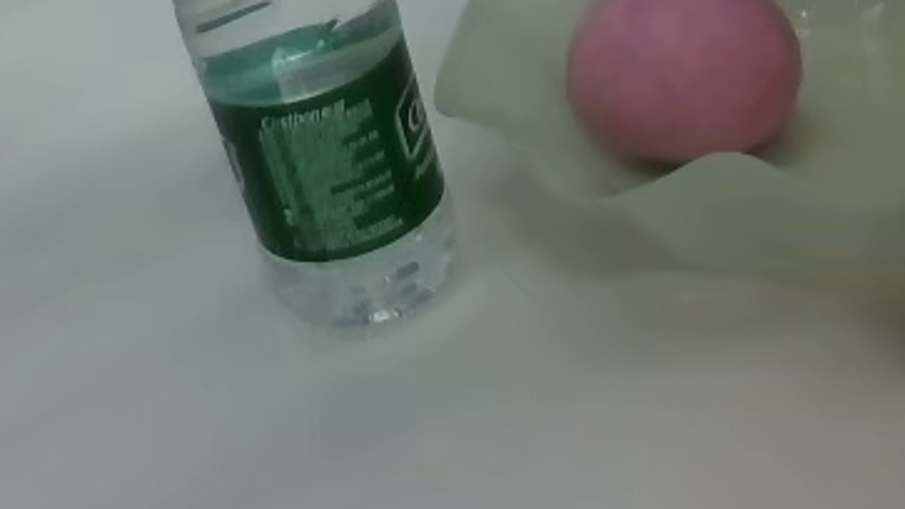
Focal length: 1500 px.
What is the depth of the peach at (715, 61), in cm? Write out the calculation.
Actual size ≈ 6.5 cm
Edge pixels: (569, 61), (799, 61)
Size in the image = 799 - 569 = 230 px
Depth = focal length · actual size / size in the image = 1500 · 6.5 / 230 = 42.4 cm
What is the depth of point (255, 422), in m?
0.424
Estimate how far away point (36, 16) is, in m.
0.736
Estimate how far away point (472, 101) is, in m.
0.443
